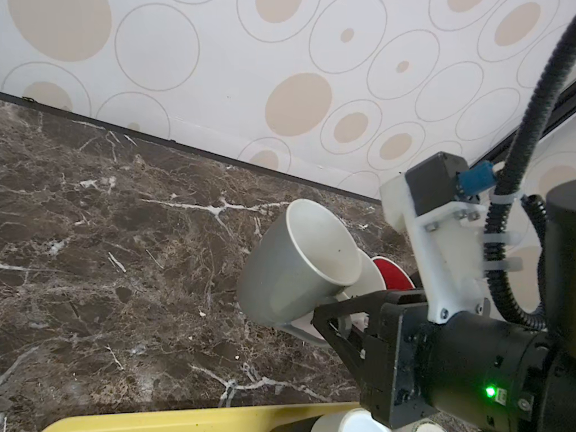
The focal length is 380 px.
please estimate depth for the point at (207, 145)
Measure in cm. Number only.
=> 60.0
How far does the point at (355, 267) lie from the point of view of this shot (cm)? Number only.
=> 33.7
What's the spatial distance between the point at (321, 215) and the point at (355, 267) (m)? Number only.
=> 0.052
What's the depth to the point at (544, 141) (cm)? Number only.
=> 77.4
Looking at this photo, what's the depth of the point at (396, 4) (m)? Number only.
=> 0.532
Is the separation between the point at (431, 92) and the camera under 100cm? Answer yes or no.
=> yes
